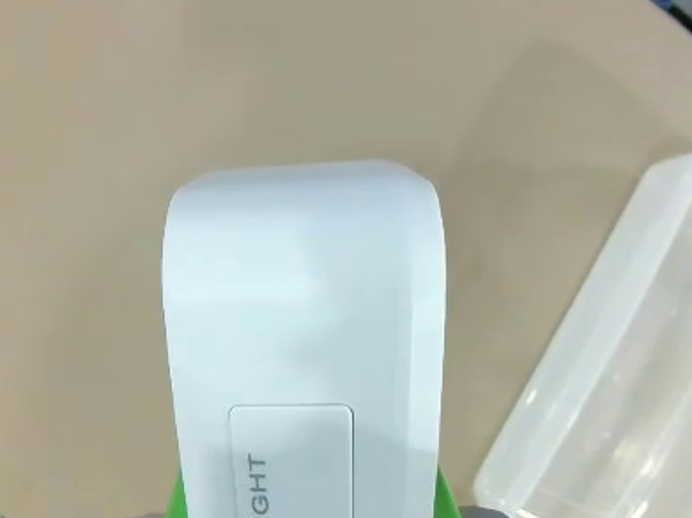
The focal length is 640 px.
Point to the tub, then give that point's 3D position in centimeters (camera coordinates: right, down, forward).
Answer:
(691, 331), at (28.2, 5.5, 47.2)

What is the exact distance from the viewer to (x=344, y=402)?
0.099 m

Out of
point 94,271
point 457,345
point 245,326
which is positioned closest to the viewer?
point 245,326

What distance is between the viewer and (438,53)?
0.426 m

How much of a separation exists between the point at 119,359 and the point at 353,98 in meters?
0.237

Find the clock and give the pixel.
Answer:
(303, 313)

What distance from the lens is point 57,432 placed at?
1.363ft

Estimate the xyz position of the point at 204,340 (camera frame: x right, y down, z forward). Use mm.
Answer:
(-21, 12, 96)

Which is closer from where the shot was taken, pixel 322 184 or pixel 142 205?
pixel 322 184

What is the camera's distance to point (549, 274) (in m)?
0.452

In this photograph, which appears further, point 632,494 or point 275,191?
point 632,494

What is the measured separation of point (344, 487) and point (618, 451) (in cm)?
44.5

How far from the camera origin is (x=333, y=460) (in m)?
0.101

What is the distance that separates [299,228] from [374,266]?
1.2cm

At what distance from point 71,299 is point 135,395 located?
7.9 centimetres

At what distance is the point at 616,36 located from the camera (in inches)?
17.43

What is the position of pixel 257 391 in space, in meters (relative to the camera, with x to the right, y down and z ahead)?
(-0.014, 0.021, 0.098)

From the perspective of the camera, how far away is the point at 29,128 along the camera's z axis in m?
0.393

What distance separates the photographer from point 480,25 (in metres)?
0.428
